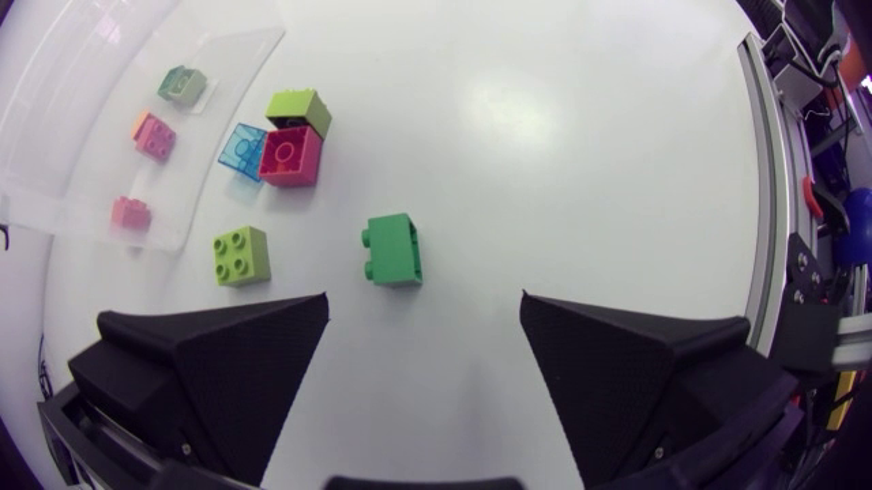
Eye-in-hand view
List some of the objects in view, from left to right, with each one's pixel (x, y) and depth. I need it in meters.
- green toy block: [183, 78], 0.223 m
- green toy block: [241, 255], 0.161 m
- translucent blue toy block: [243, 151], 0.177 m
- pink toy block: [290, 157], 0.169 m
- green toy block: [299, 108], 0.166 m
- green toy block: [391, 241], 0.140 m

